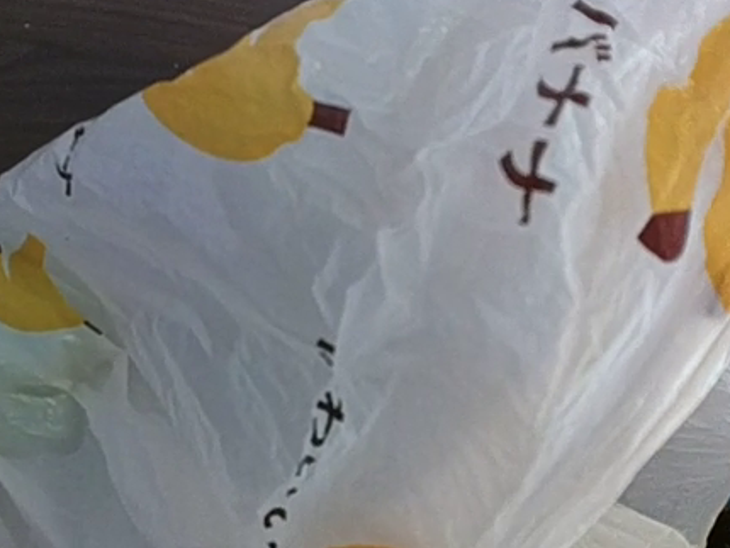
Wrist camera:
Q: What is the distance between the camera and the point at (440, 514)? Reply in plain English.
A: Maybe 2.5 inches.
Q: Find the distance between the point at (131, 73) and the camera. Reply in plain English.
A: Roughly 11.8 inches.
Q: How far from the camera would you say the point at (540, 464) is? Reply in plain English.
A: I'd estimate 2.4 inches.
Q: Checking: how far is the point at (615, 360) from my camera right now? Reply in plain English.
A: 2.5 inches from the camera.
